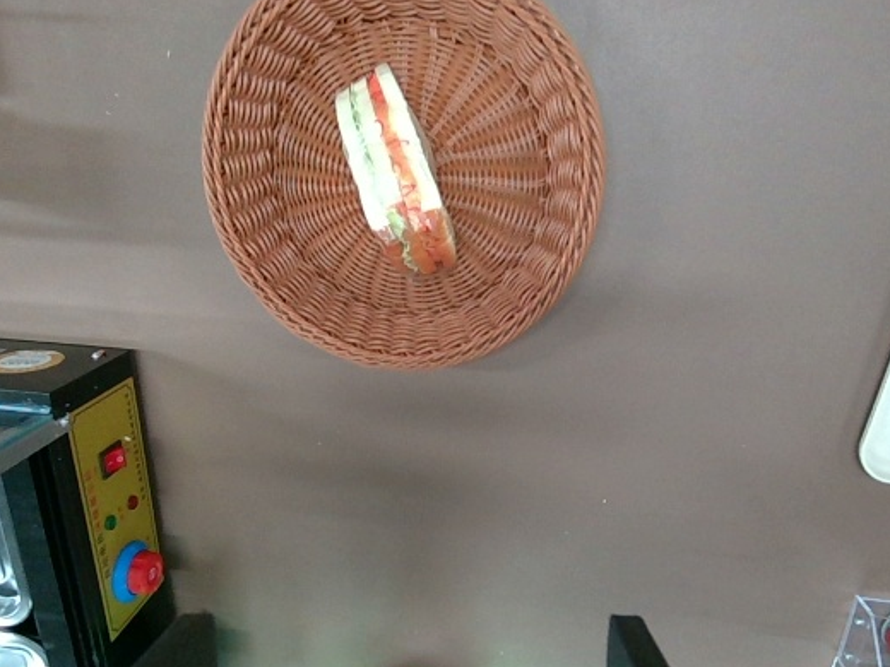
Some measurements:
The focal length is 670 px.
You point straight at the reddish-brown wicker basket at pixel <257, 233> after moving 15.1 cm to the left and 13.2 cm up.
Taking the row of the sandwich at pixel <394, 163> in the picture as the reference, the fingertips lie below it.
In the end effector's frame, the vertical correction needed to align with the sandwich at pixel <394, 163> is 16.8 cm up.
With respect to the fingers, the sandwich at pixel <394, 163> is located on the left.
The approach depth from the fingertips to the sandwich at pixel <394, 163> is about 30.1 cm.
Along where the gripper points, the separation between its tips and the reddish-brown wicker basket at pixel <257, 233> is 38.8 cm.
